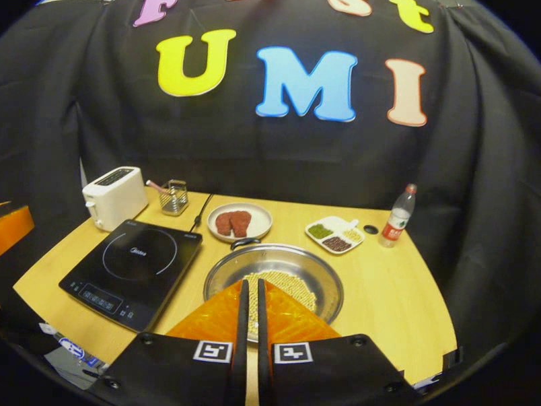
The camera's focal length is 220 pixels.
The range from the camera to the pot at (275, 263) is 50 centimeters.
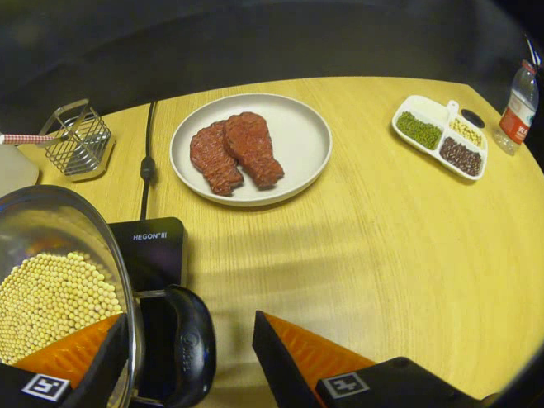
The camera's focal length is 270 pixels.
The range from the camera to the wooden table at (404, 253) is 26 centimeters.
